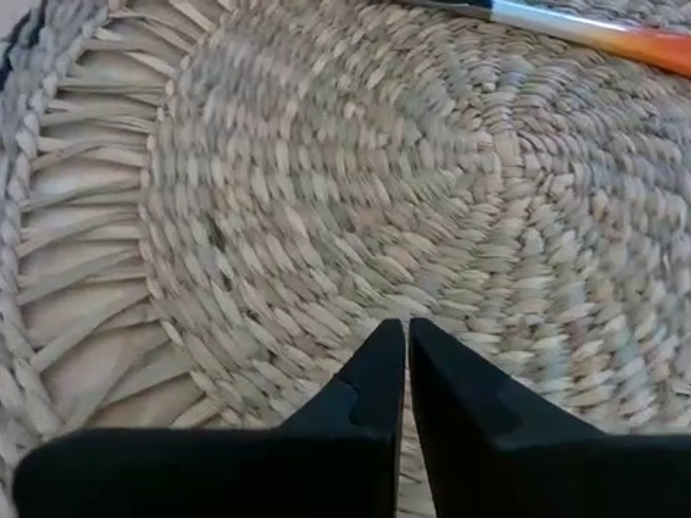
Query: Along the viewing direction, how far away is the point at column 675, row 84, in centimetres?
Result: Roughly 19.3 centimetres from the viewpoint.
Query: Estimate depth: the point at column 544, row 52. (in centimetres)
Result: 19.7 centimetres, roughly.
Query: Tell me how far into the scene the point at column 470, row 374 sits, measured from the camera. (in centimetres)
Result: It's 7.6 centimetres away.
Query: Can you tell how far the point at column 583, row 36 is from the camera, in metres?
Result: About 0.198 metres from the camera.
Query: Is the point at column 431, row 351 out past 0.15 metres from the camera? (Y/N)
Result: N
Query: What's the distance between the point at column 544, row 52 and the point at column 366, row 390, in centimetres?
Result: 18.7 centimetres or so.
